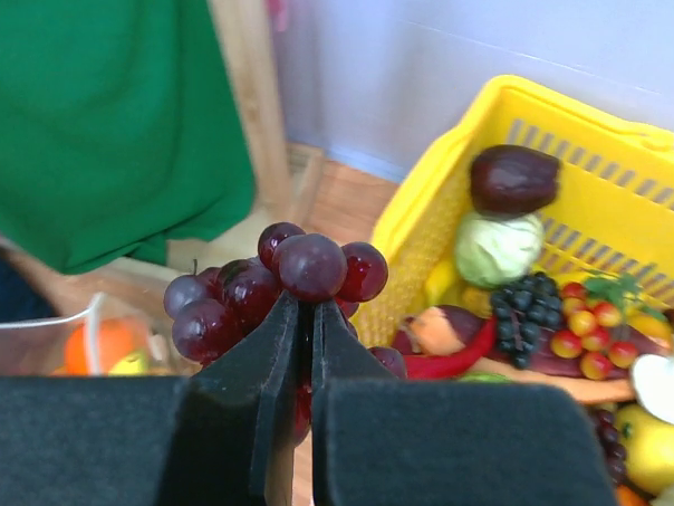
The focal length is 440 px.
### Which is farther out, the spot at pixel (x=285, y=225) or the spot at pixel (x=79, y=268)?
spot at pixel (x=79, y=268)

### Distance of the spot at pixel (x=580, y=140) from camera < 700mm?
yes

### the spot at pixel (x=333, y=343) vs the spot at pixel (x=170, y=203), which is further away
spot at pixel (x=170, y=203)

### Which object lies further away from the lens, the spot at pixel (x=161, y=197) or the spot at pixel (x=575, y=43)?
spot at pixel (x=161, y=197)

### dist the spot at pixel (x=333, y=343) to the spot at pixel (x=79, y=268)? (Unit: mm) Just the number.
496

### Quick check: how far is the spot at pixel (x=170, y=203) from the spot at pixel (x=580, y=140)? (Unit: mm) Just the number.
447

